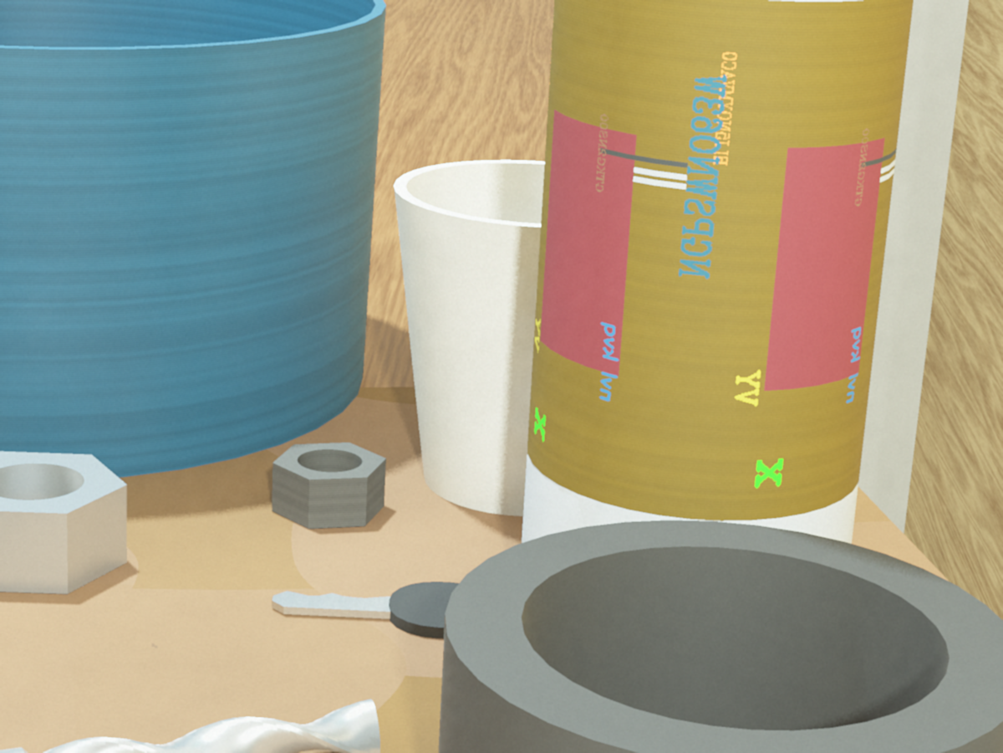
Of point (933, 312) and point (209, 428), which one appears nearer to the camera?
point (209, 428)

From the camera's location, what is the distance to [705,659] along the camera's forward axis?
41.9cm

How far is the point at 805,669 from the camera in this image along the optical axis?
414mm

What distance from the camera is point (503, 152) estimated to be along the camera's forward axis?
0.981m

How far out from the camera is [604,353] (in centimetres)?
44.4

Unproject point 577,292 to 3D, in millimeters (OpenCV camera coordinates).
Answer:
(16, -18, 446)

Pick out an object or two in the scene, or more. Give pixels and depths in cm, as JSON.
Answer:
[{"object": "nut", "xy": [61, 525], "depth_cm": 48.3}]

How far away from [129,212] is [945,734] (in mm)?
276

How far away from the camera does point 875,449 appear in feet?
9.805

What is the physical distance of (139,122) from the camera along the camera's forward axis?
0.531 metres

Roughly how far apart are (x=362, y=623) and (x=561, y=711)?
146 millimetres

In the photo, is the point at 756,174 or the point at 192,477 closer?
the point at 756,174

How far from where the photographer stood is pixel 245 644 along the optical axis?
46.9cm

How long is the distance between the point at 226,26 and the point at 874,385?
2.352 m

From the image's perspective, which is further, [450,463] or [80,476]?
[450,463]

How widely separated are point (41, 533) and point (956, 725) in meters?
0.229

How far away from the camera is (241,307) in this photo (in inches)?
22.25

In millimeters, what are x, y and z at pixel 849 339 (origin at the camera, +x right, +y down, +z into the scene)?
(74, -8, 447)
